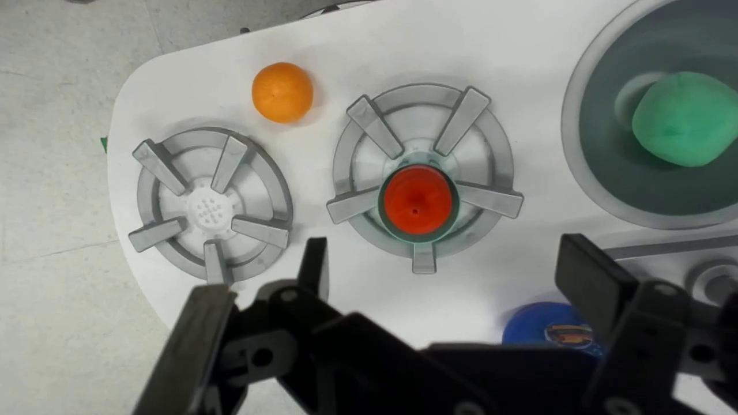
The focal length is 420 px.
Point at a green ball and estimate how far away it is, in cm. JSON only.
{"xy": [686, 118], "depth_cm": 28.2}
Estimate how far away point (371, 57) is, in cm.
29.9
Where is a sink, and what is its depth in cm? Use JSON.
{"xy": [576, 167], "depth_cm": 29.6}
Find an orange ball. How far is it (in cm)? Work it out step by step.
Position in the image: (282, 92)
Endpoints: (251, 93), (313, 93)
Span in the image = 313 − 251 = 62 px
True span ≈ 4.2 cm
Depth = focal length × true span / span in the image = 420 × 4.2 / 62 = 28.5 cm
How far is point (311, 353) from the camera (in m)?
0.098
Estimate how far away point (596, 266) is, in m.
0.135
